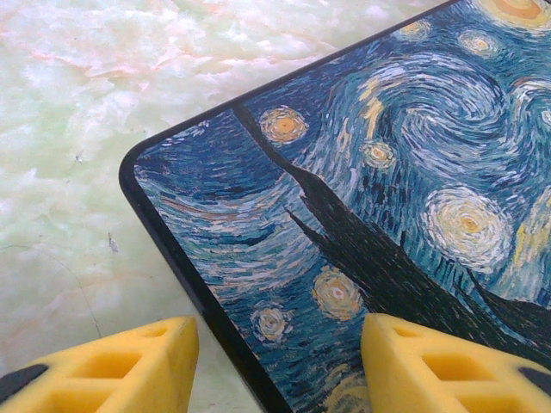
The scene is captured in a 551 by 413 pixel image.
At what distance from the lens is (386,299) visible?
0.325ft

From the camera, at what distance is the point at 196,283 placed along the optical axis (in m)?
0.101

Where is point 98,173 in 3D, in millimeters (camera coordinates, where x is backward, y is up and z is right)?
(-202, 20, -106)

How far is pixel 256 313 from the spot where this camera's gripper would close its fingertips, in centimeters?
0.7

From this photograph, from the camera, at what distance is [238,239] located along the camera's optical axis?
0.350 feet

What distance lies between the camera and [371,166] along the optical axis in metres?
0.119

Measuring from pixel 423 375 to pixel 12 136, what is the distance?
9.82 inches

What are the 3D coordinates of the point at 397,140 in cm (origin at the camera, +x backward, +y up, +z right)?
(-12.4, 2.4, 4.5)

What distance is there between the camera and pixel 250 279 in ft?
0.332

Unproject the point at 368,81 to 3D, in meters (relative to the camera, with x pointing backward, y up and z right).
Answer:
(-0.135, 0.050, 0.037)

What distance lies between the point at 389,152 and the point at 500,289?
2.20 inches

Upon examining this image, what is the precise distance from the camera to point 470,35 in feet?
0.621

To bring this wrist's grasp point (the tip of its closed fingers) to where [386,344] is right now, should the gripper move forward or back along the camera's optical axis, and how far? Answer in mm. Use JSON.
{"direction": "back", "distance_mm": 20}

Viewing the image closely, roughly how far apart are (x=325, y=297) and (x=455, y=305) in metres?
0.038

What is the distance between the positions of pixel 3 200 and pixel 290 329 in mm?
185

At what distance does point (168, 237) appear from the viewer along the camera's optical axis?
0.350 feet

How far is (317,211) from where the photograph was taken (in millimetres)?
112

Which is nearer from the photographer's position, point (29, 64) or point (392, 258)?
point (392, 258)

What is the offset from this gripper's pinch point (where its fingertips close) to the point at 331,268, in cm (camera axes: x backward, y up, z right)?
(-0.8, 1.1, 1.6)

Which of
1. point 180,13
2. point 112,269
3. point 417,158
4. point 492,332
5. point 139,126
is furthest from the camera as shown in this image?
point 180,13

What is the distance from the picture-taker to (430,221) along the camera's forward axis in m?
0.110

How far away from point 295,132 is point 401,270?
0.198ft

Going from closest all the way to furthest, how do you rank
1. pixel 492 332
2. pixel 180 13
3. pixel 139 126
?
pixel 492 332 < pixel 139 126 < pixel 180 13

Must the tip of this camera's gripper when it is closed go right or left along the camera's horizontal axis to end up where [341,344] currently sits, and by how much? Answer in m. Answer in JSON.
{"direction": "right", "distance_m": 0.017}

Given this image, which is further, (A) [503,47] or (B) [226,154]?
(A) [503,47]

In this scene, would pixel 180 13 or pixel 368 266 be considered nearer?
pixel 368 266

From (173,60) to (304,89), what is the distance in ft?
0.518
